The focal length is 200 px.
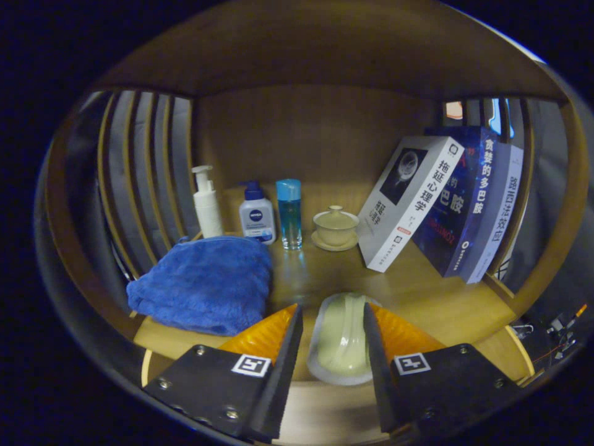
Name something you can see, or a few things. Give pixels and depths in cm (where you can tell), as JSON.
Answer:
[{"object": "small white-and-blue bottle", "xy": [257, 214], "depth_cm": 36.5}, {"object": "white pump bottle", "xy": [207, 204], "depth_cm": 34.2}, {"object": "blue towel", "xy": [203, 281], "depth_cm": 20.7}, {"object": "saucer", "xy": [335, 246], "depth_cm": 34.9}, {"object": "wooden countertop", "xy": [430, 297], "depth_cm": 21.6}, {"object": "clear blister pack", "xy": [340, 341]}]

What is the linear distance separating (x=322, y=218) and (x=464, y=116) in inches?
14.41

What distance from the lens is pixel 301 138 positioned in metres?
0.365

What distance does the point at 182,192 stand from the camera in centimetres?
34.5

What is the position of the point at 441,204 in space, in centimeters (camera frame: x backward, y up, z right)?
(-26.4, 3.8, 22.8)

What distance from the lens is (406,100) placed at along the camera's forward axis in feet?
1.001

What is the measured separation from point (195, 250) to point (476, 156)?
1.352 feet

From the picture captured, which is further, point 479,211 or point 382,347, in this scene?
point 479,211

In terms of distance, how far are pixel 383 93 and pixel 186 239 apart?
0.491m

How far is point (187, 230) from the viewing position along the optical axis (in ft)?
1.168

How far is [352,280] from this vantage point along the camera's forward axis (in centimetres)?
27.7

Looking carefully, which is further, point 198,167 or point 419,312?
point 198,167

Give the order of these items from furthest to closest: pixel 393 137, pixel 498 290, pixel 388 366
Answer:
pixel 393 137 > pixel 498 290 > pixel 388 366

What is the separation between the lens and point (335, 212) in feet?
1.156

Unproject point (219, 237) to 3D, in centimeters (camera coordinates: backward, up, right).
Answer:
(-30.9, -2.5, -12.5)

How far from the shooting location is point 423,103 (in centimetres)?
30.1

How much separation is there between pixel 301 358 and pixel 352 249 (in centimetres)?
24.6

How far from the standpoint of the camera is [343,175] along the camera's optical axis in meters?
0.399
